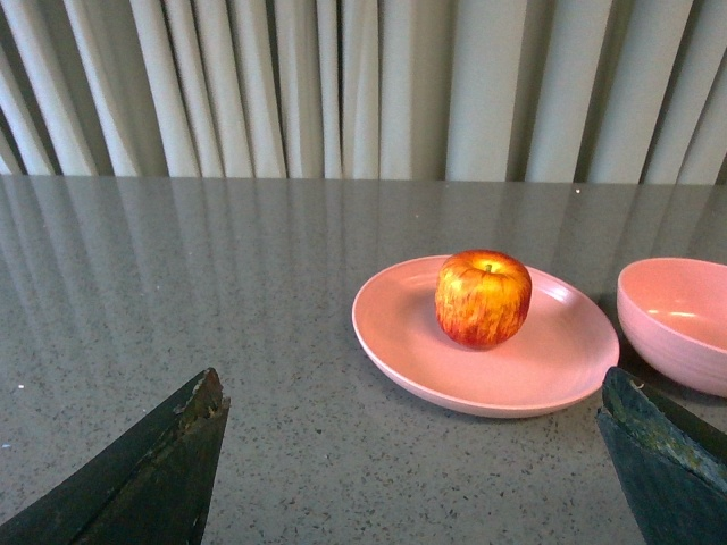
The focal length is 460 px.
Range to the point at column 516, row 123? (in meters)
0.689

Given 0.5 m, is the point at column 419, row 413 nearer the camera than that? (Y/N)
Y

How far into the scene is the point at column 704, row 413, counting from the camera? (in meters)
0.295

